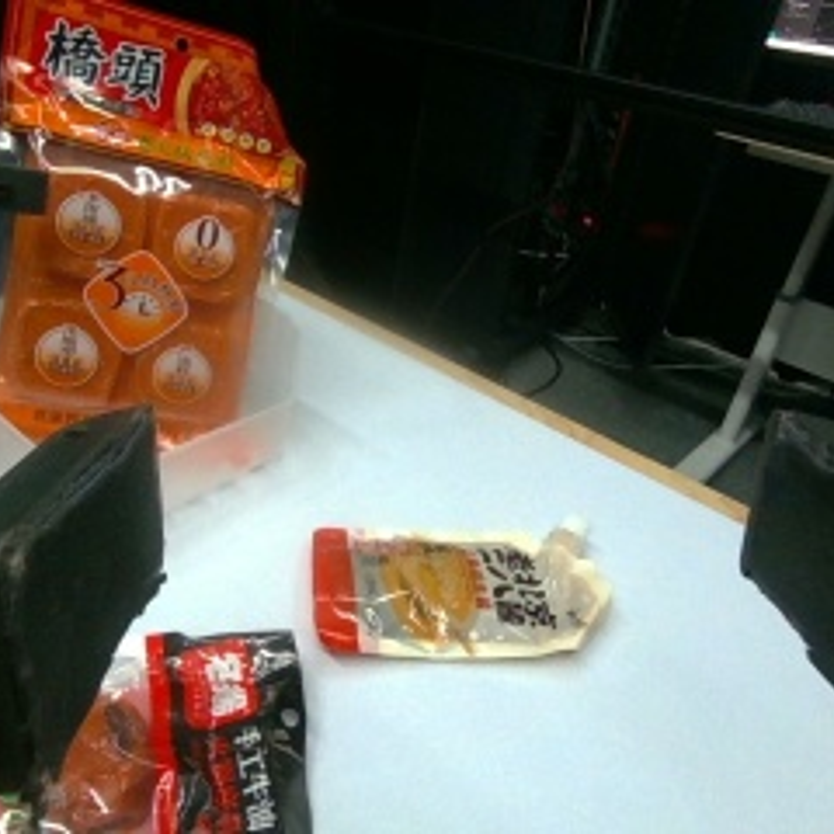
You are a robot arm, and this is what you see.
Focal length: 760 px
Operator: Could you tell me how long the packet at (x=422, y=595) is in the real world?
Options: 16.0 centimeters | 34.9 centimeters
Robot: 16.0 centimeters
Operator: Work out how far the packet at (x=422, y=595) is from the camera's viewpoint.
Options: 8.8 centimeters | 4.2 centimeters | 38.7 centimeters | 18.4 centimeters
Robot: 38.7 centimeters
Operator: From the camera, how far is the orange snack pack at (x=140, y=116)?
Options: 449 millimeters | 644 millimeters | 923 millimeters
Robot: 449 millimeters
